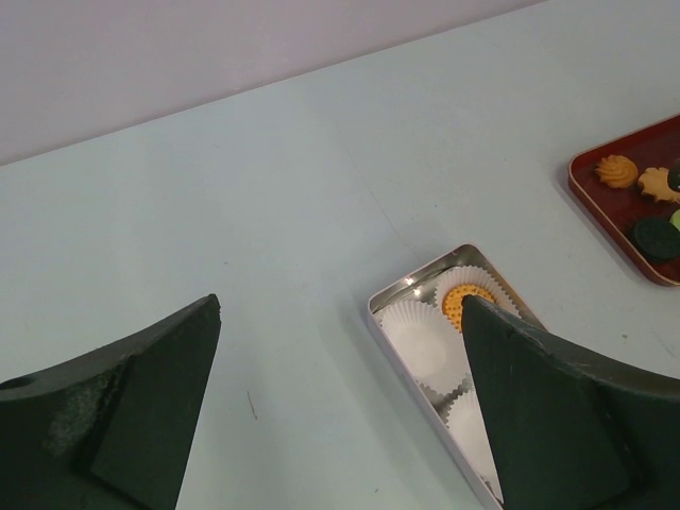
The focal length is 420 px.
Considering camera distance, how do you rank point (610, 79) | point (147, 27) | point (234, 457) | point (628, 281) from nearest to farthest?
1. point (234, 457)
2. point (628, 281)
3. point (147, 27)
4. point (610, 79)

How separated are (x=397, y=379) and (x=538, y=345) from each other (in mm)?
279

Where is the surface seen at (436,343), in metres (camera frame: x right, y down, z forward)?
(0.081, 0.074, 0.362)

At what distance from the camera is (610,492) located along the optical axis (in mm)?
70

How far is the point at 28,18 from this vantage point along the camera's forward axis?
1.285ft

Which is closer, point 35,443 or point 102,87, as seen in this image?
point 35,443

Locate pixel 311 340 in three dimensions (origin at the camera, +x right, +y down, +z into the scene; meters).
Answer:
(-0.029, 0.075, 0.381)

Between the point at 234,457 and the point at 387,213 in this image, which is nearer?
the point at 234,457

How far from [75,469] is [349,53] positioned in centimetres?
57.9

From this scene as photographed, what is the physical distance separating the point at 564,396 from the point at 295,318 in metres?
0.326

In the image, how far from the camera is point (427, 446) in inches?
13.22

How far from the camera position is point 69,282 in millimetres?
423

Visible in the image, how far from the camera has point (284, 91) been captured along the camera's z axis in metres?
0.533

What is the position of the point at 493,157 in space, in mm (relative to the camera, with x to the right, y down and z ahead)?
(169, -114, 468)

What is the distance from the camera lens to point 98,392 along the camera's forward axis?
0.254 ft

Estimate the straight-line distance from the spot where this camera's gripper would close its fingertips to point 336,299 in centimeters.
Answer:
25.1

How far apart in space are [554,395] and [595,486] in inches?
0.65

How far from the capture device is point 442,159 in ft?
1.541

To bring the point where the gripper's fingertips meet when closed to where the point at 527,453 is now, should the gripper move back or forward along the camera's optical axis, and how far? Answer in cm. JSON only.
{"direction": "back", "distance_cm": 5.3}

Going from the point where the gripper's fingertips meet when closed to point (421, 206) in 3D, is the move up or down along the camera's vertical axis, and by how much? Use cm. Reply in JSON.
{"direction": "up", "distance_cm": 7.3}

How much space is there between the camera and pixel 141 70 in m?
0.471

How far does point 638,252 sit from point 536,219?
9.7 cm

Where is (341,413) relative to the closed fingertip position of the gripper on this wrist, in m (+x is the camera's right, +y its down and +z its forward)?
(0.000, 0.114, 0.202)

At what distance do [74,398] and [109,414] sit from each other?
0.012 m

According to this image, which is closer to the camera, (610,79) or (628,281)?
(628,281)

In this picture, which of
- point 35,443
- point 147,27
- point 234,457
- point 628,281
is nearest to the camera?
point 35,443

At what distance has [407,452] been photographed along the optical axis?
33.5cm
